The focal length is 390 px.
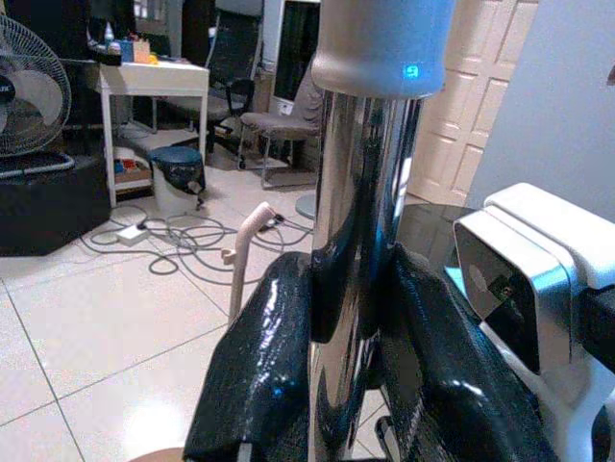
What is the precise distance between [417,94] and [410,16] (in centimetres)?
1.3

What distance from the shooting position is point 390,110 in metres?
0.07

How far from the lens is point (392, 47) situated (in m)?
0.07

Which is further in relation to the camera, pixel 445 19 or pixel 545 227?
pixel 545 227

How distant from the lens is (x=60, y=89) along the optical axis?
52.56 inches

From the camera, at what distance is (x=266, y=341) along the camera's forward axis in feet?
0.22

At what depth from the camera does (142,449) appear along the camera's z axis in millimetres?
878

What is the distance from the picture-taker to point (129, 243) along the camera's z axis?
1.53 metres

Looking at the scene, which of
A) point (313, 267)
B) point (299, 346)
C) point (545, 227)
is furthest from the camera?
point (545, 227)

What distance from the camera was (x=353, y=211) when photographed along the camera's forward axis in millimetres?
81

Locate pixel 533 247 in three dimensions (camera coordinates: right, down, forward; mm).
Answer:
(66, 5, 116)

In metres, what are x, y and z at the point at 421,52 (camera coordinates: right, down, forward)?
(0.019, -0.031, 0.068)

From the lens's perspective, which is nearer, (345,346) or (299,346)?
(299,346)

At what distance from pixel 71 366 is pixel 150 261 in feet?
1.66

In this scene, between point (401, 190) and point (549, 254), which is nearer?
point (401, 190)

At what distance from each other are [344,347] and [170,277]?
140.8 cm

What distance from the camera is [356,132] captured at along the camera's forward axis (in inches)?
2.88

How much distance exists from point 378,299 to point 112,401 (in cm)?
108.3

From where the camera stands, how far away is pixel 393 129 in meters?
0.07

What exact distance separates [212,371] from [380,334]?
0.04 metres

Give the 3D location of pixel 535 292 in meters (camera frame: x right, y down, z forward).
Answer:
(0.063, 0.017, 0.109)

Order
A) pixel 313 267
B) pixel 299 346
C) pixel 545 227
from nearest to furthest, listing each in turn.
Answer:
pixel 299 346, pixel 313 267, pixel 545 227
